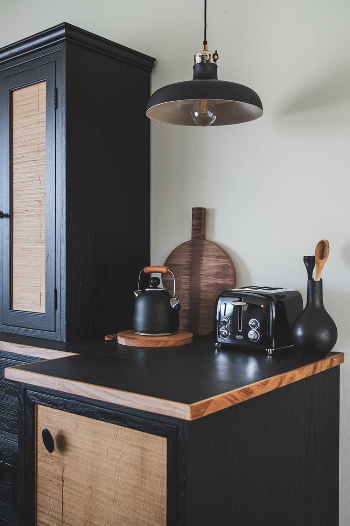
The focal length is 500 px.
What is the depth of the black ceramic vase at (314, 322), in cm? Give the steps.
Edges: (321, 279), (298, 349)
Physical size across the line of sight ≈ 22.7 cm
Apparent size = √((321 - 298)² + (349 - 279)²) = 74 px
Depth = focal length · physical size / apparent size = 500 · 22.7 / 74 = 153.4 cm
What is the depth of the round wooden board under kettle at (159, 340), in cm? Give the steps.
Edges: (116, 338), (193, 340)
Physical size across the line of sight ≈ 27.3 cm
Apparent size = √((193 - 116)² + (340 - 338)²) = 77 px
Depth = focal length · physical size / apparent size = 500 · 27.3 / 77 = 177.3 cm
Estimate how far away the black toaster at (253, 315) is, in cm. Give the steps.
Edges: (215, 309), (303, 309)
Physical size across the line of sight ≈ 28.9 cm
Apparent size = 303 - 215 = 88 px
Depth = focal length · physical size / apparent size = 500 · 28.9 / 88 = 164.2 cm
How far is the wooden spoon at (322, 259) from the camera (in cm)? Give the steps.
Edges: (321, 239), (319, 280)
Physical size across the line of sight ≈ 13.6 cm
Apparent size = √((321 - 319)² + (280 - 239)²) = 41 px
Depth = focal length · physical size / apparent size = 500 · 13.6 / 41 = 165.9 cm
